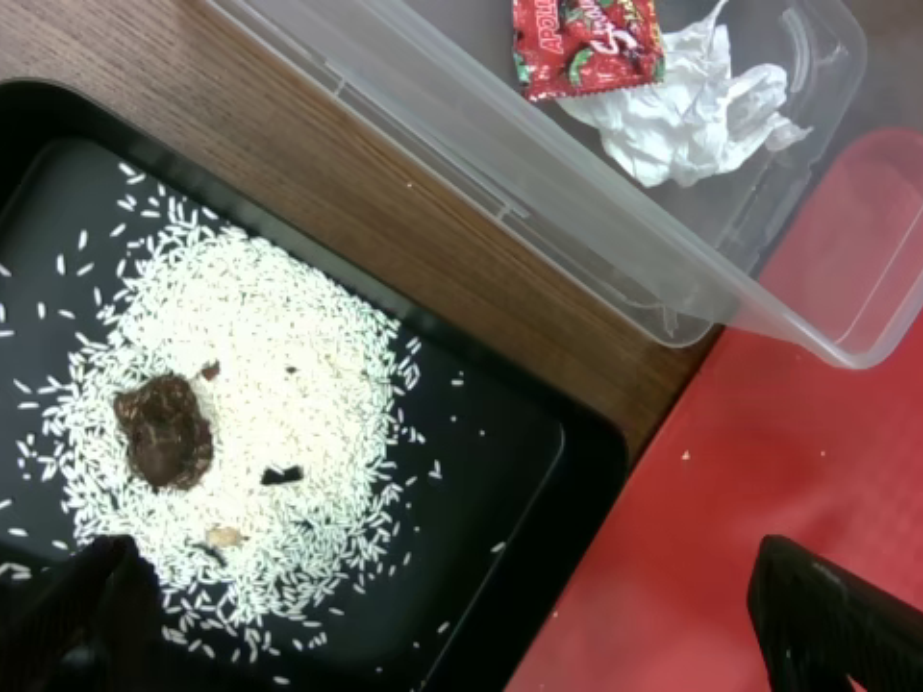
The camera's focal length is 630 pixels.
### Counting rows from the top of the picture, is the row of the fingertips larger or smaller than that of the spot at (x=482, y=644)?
smaller

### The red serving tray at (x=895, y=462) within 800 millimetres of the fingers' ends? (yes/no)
yes

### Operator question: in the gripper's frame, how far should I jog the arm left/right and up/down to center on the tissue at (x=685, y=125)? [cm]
9.2 centimetres to the right and 4.3 centimetres up

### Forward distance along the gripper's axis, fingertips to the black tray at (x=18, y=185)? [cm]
15.1 centimetres

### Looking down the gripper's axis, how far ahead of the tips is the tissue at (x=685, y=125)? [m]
0.188 metres

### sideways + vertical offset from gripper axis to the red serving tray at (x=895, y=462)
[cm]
25.9 centimetres to the right and 14.7 centimetres down

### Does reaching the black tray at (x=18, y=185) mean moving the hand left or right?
left

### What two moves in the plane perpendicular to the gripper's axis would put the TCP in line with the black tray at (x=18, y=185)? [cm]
15.4 centimetres to the left and 2.8 centimetres up

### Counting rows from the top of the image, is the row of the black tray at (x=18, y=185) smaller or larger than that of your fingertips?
smaller

